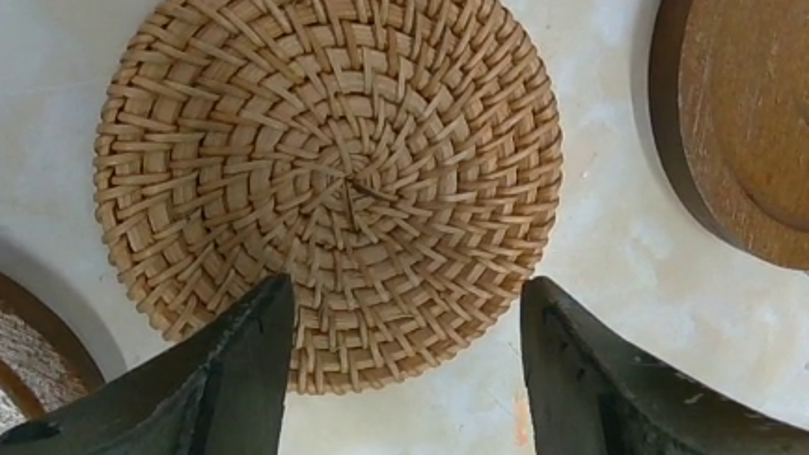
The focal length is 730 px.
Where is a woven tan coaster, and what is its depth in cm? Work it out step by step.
Location: (329, 112)
Endpoints: (115, 76), (544, 245)
Size in pixels = sqrt((544 - 115)**2 + (245 - 76)**2) = 461 px
Real size ~ 9.7 cm
Depth = focal length * real size / size in pixels = 730 * 9.7 / 461 = 15.4 cm
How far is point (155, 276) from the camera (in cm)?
14.5
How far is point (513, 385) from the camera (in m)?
0.183
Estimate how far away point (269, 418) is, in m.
0.125
